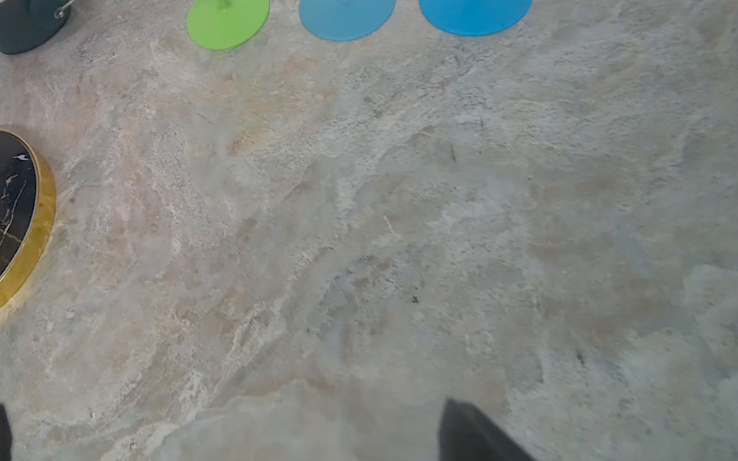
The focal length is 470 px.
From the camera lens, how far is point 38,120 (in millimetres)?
344

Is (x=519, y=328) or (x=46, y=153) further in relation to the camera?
(x=46, y=153)

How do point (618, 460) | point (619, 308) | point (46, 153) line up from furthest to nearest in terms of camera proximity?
1. point (46, 153)
2. point (619, 308)
3. point (618, 460)

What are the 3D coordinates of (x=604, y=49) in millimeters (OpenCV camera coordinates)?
(144, -112, 349)

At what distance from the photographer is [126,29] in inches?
14.76

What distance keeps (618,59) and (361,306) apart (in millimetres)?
221

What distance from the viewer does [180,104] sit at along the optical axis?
1.132 feet

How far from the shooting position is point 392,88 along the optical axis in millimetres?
345

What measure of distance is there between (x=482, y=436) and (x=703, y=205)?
27.6 cm

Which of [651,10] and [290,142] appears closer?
[290,142]

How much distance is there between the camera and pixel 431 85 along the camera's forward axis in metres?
0.345

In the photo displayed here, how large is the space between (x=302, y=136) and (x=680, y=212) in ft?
0.692

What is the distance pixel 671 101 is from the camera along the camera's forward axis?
0.336 meters

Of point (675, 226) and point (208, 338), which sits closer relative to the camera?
point (208, 338)

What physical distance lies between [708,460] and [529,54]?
219mm

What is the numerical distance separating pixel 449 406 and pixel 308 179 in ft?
0.772

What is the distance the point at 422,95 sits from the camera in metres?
0.342

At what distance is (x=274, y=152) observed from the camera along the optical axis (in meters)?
0.329

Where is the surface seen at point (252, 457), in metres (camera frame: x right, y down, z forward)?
(-0.065, 0.115, 0.268)

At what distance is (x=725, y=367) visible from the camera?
0.944 feet

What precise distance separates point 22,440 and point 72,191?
0.161 meters

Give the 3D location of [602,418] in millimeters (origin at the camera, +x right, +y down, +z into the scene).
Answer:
(102, 80, 279)

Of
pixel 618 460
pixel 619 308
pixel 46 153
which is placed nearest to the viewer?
pixel 618 460
